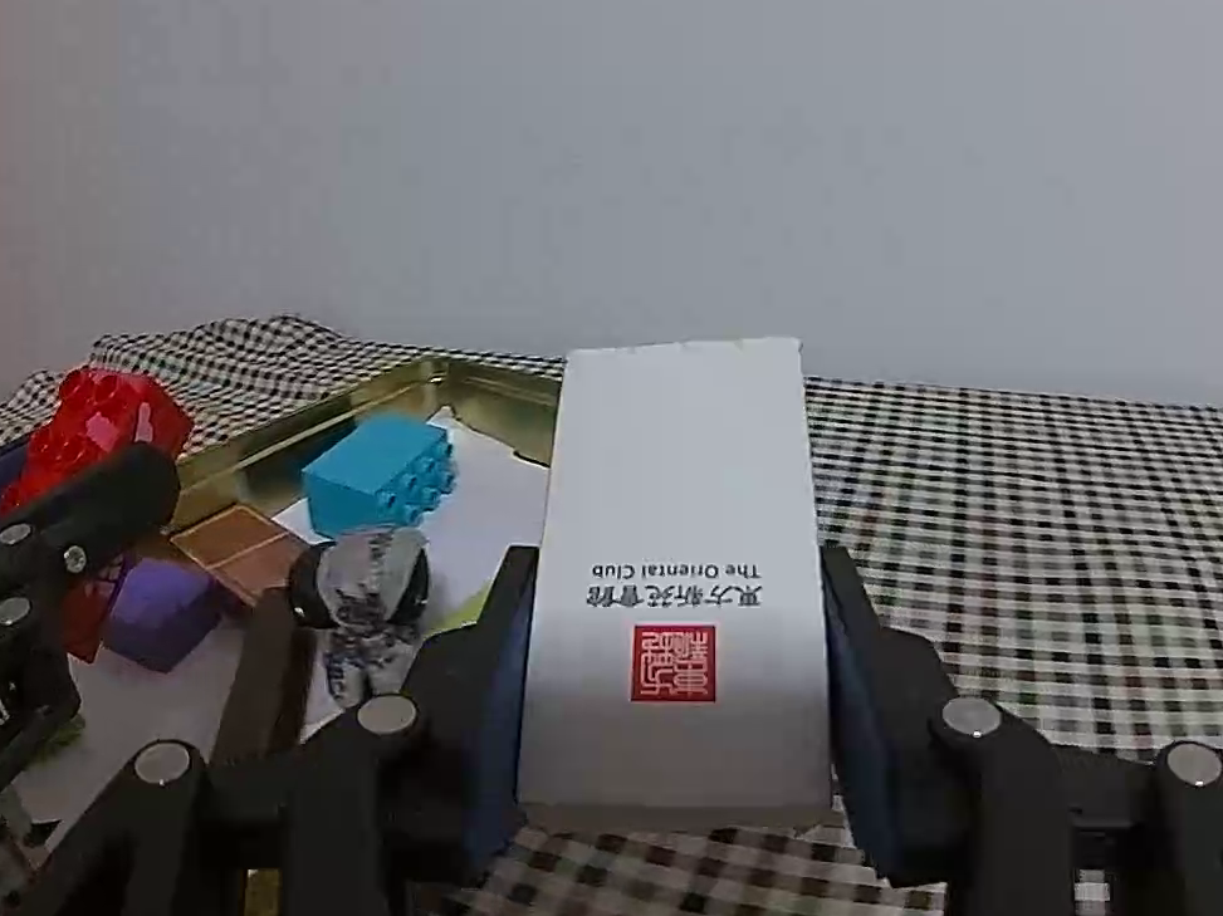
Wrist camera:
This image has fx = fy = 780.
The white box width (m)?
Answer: about 0.041m
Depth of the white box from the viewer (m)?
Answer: about 0.100m
